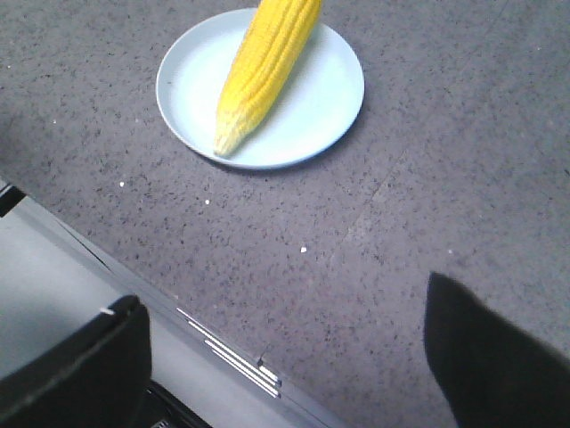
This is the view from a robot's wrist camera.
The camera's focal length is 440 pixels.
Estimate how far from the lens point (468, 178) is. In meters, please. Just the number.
0.370
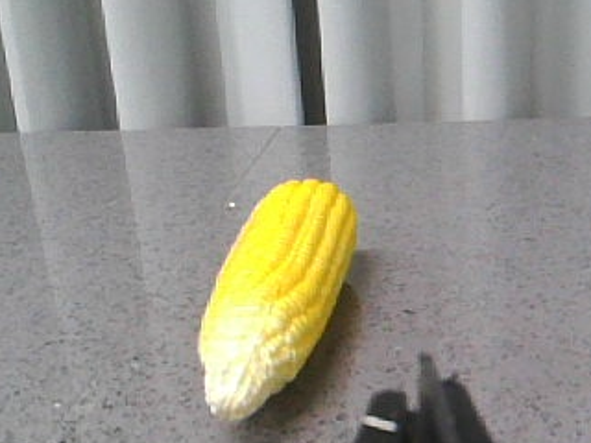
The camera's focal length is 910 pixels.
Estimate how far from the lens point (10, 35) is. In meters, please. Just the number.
0.767
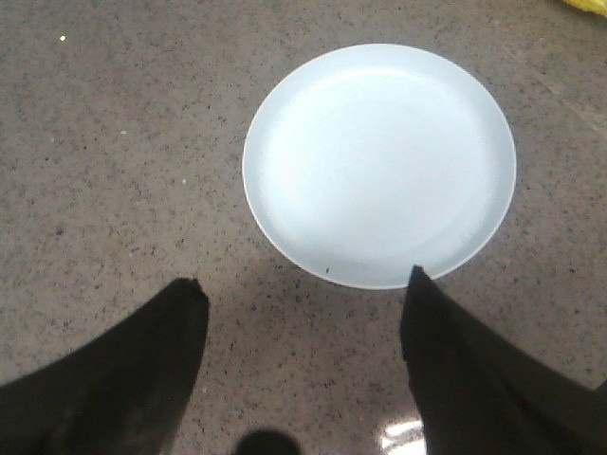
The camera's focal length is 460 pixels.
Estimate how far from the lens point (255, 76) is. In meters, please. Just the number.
0.372
